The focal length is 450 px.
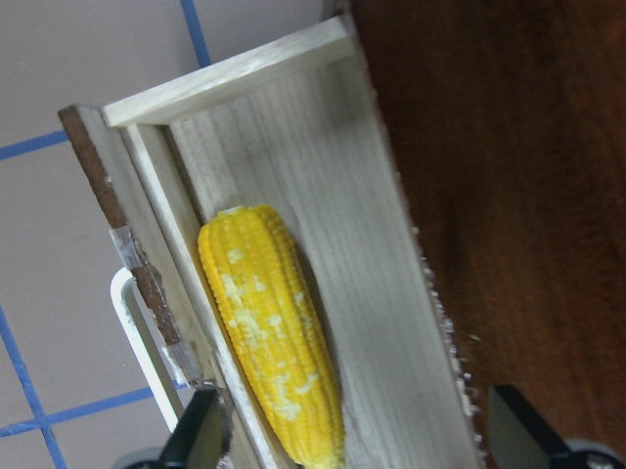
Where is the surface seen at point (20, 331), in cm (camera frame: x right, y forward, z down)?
(-26.9, 41.1, 8.7)

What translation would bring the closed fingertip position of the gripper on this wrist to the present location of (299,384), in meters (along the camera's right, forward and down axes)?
(-0.021, 0.086, 0.023)

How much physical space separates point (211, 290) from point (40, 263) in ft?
0.796

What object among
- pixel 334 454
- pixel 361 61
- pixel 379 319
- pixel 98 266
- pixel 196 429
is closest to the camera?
pixel 196 429

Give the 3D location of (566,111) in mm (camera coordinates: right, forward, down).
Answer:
(104, 187, -51)

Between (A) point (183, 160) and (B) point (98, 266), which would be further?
(B) point (98, 266)

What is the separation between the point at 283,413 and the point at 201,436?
133 mm

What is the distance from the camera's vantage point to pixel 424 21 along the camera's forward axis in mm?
180

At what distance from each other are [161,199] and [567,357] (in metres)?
0.210

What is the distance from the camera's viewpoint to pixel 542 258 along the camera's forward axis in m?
0.196

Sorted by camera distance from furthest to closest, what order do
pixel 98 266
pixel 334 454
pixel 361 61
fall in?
1. pixel 98 266
2. pixel 334 454
3. pixel 361 61

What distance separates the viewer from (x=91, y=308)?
411 mm

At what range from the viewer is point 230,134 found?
0.887 ft

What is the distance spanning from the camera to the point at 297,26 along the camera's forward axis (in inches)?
14.81

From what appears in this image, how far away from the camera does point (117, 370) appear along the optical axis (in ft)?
1.381

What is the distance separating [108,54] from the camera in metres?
0.376

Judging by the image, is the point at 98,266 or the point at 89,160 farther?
the point at 98,266

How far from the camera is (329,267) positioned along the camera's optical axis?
287 millimetres

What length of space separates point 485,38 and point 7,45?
1.257 feet

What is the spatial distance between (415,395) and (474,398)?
0.105 metres

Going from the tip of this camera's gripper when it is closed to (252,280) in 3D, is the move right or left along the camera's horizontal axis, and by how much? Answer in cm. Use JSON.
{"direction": "left", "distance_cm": 4.5}

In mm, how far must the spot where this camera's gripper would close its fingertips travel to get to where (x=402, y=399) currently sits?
160

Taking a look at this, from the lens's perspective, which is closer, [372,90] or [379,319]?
[372,90]

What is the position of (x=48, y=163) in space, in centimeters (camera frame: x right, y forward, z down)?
(-23.0, 38.9, -6.3)

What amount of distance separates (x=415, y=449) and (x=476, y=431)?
119 mm

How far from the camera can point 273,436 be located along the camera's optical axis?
262 millimetres

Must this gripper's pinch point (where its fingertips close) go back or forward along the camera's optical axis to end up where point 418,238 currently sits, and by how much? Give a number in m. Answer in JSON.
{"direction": "forward", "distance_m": 0.033}
